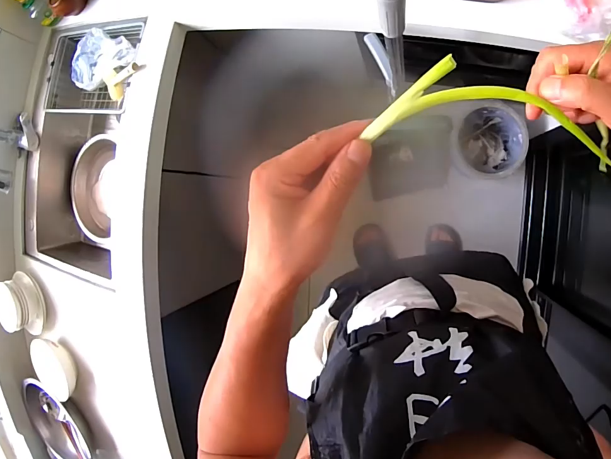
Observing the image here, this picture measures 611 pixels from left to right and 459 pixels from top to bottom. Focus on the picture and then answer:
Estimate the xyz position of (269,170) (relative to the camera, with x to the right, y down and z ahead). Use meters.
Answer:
(-0.024, -0.038, 0.255)

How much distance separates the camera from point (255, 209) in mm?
265

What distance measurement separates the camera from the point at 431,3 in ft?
2.146

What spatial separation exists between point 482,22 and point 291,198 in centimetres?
62.5

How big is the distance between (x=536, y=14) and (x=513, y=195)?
0.862 metres

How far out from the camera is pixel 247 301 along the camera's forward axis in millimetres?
287

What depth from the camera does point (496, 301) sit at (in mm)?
452

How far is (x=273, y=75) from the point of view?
106.3cm

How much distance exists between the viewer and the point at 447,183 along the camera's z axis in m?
1.255

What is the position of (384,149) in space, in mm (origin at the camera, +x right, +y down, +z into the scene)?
(272, -278, 1321)

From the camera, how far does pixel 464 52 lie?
3.326 feet

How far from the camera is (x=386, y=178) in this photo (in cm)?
132.1

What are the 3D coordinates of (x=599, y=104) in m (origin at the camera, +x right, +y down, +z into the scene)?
(0.181, -0.076, 0.183)

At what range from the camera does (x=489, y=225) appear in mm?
1310
